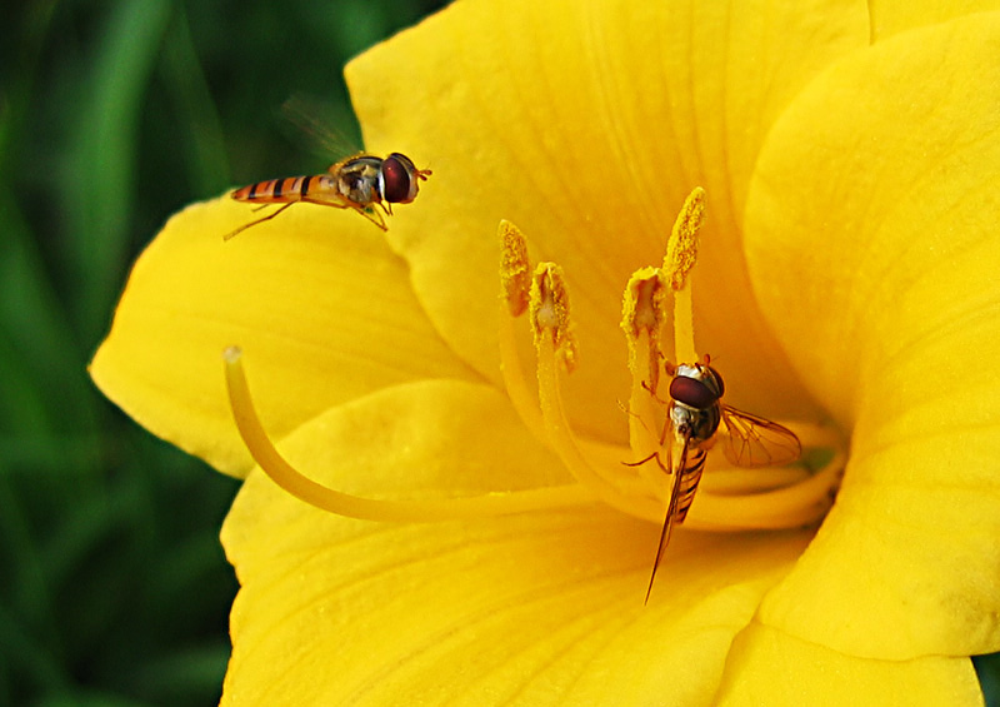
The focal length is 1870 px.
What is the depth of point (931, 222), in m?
0.090
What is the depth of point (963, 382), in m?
0.086
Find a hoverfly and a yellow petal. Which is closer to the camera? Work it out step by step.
Hoverfly: pixel (704, 432), depth: about 9.0 cm
Yellow petal: pixel (266, 310), depth: about 11.0 cm
Depths: 9.0 < 11.0
Closer: hoverfly
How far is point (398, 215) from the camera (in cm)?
10.7
